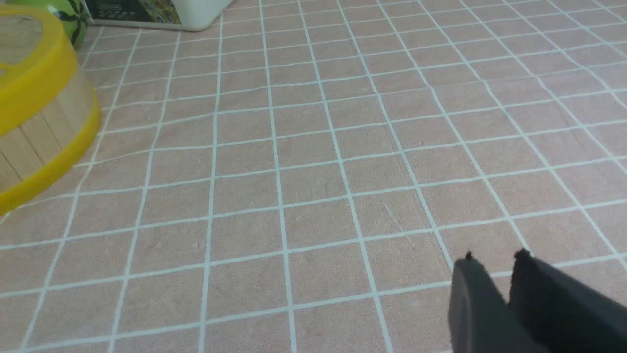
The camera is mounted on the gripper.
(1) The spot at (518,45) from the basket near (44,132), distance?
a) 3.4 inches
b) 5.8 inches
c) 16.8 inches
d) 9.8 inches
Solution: c
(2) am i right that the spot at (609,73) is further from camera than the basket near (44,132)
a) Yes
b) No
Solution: a
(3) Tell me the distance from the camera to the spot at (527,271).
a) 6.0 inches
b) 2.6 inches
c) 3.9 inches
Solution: c
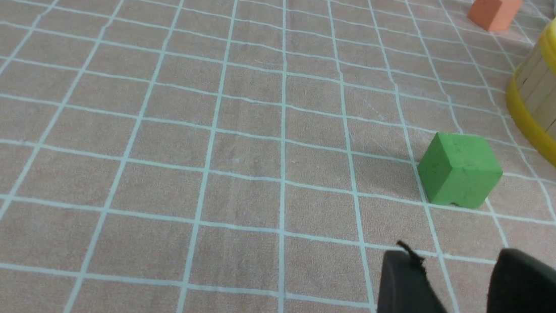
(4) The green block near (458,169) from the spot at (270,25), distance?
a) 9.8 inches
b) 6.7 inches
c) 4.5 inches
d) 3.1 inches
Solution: a
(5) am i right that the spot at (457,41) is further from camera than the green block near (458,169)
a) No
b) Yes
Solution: b
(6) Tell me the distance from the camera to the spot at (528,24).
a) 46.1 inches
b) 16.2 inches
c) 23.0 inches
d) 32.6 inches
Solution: c
